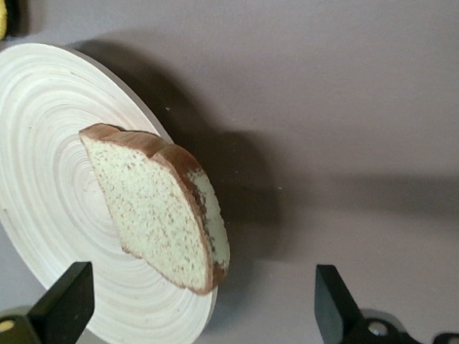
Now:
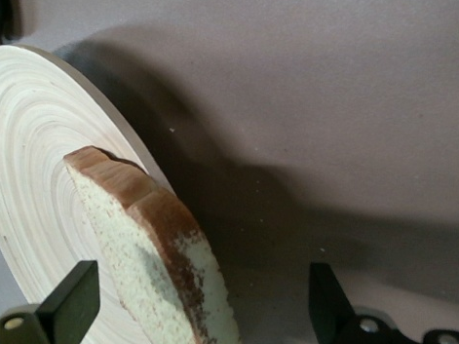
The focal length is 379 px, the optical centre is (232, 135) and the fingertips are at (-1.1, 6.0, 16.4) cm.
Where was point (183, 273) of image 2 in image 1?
[193, 194]
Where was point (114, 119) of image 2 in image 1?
[132, 97]
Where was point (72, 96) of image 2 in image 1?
[90, 83]
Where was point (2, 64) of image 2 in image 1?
[24, 58]
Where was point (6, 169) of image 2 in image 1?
[10, 148]
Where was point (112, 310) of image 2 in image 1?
[110, 263]
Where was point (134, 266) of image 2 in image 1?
[150, 203]
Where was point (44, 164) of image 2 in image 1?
[49, 142]
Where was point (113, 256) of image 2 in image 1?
[124, 205]
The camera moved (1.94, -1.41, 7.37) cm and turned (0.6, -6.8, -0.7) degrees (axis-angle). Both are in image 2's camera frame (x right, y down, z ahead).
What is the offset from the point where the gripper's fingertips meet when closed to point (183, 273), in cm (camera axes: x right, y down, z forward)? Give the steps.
In image 1: (193, 194)
Lens distortion: small
With the camera's turn undone = (193, 194) rotated by (-0.6, 6.8, 0.7) degrees = (237, 198)
Parallax in y = 198 − 273 = -75 px
Pixels from centre = 198 − 135 = 63 px
Depth = (focal length × move down − pixels from centre × move ahead) ÷ parallax = (379 × (-1.41) − 63 × 7.37) ÷ (-75) = (-534.39 − 464.31) ÷ (-75) = -998.7 ÷ (-75) = 13.3 cm
Right of the camera = (x − centre x) × depth ÷ focal length = (183 − 232) × 13.3 ÷ 379 = -1.7 cm
Down from the camera = (y − centre y) × depth ÷ focal length = (273 − 135) × 13.3 ÷ 379 = 4.8 cm
Offset = (right, down, depth) − fingertips = (-1.7, 4.8, 13.3) − (-1.1, 6.0, 16.4) = (-0.6, -1.2, -3.1) cm
Between the fingers? maybe
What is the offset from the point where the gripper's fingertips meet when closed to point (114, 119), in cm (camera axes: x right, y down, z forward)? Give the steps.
In image 1: (132, 97)
Lens distortion: small
With the camera's turn undone = (132, 97) rotated by (-0.6, 6.8, 0.7) degrees = (179, 101)
Parallax in x = 179 − 114 = 65 px
Pixels from centre = 179 − 232 = -53 px
Depth = (focal length × move right − pixels from centre × move ahead) ÷ parallax = (379 × 1.94 − (-53) × 7.37) ÷ 65 = (735.26 − (-390.61)) ÷ 65 = 1125.87 ÷ 65 = 17.3 cm
Right of the camera = (x − centre x) × depth ÷ focal length = (114 − 232) × 17.3 ÷ 379 = -5.4 cm
Down from the camera = (y − centre y) × depth ÷ focal length = (119 − 135) × 17.3 ÷ 379 = -0.7 cm
Offset = (right, down, depth) − fingertips = (-5.4, -0.7, 17.3) − (-1.1, 6.0, 16.4) = (-4.3, -6.7, 0.9) cm
Between the fingers? no
